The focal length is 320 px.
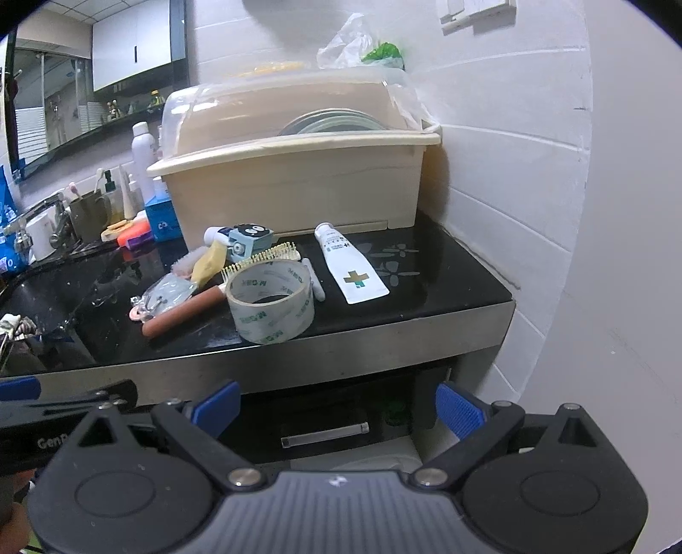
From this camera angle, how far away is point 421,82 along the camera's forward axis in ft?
1.434

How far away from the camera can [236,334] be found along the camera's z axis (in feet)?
1.009

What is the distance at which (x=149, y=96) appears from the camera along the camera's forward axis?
491 mm

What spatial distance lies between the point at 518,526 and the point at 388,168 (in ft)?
1.511

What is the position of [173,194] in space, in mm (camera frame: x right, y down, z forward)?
(-243, -163, 389)

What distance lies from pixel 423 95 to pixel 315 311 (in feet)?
1.391

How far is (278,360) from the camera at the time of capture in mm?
314

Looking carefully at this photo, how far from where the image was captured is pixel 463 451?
0.211 ft

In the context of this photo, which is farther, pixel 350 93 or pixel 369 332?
pixel 350 93

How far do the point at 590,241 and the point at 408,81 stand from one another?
0.450 metres

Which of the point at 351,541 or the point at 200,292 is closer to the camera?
the point at 351,541

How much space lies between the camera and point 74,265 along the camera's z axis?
52.3 centimetres

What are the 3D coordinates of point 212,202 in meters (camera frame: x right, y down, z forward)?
(-0.186, -0.150, 0.410)

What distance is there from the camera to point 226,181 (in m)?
0.392

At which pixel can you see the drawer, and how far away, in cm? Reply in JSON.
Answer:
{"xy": [324, 430], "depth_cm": 49.2}

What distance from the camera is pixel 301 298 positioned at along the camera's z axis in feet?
0.950

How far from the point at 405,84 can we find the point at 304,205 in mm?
311

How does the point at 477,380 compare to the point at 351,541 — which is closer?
the point at 351,541
